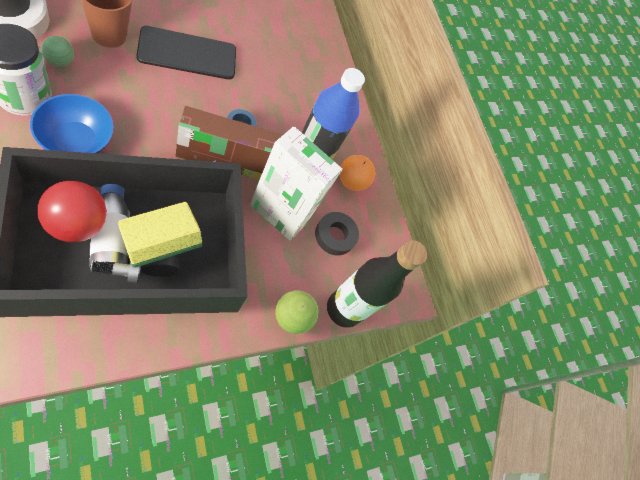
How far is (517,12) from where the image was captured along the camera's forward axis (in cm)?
278.6

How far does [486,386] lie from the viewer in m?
1.837

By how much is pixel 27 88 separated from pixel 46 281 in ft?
0.872

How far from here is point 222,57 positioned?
896mm

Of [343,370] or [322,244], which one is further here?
[343,370]

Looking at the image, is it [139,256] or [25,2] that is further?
[25,2]

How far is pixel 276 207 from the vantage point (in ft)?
2.496

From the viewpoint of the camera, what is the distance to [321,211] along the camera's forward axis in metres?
0.843

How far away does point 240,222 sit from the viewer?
0.708m

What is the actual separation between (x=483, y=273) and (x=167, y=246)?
19.40 inches

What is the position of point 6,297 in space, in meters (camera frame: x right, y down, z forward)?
(-0.354, 0.065, 0.584)

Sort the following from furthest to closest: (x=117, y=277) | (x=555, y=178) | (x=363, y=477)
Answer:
1. (x=555, y=178)
2. (x=363, y=477)
3. (x=117, y=277)

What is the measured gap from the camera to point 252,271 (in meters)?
0.766

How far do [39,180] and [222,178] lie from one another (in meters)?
0.248

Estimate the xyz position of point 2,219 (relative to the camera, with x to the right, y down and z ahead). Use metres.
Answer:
(-0.378, -0.024, 0.615)

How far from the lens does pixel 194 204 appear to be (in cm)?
77.7

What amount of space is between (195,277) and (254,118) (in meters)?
0.289
